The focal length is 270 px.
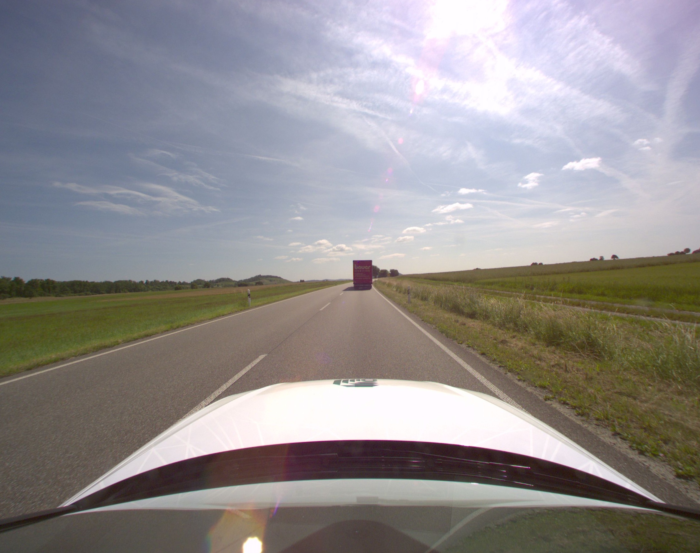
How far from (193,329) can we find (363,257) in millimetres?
27556

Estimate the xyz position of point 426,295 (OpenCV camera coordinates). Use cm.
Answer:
(498, 123, 1755)

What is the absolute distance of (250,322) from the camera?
987cm

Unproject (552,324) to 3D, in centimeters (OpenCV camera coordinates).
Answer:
(451, 106, 595)

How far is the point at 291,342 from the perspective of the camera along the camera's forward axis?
21.4 ft

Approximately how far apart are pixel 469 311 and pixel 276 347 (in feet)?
23.9

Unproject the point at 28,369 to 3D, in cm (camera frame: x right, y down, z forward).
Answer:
(-613, 174, 516)

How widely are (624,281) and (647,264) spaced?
26.5 metres

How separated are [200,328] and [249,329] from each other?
1.93 meters

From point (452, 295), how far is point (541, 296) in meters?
8.21

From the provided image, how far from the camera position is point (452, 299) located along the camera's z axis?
1165 cm

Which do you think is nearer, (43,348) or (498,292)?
(43,348)

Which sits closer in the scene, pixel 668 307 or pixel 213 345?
pixel 213 345

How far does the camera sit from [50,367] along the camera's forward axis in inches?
200

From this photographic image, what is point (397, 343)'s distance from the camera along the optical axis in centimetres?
619

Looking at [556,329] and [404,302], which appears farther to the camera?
[404,302]

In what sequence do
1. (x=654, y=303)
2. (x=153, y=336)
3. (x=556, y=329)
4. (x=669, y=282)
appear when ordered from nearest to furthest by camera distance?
(x=556, y=329)
(x=153, y=336)
(x=654, y=303)
(x=669, y=282)

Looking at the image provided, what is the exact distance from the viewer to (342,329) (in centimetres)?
798

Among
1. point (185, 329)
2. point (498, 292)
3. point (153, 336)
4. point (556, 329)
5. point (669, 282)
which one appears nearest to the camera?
point (556, 329)

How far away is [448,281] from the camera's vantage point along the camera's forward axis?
3853 centimetres

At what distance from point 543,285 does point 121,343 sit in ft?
71.8

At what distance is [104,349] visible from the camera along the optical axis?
6.63m

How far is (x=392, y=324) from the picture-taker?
881cm
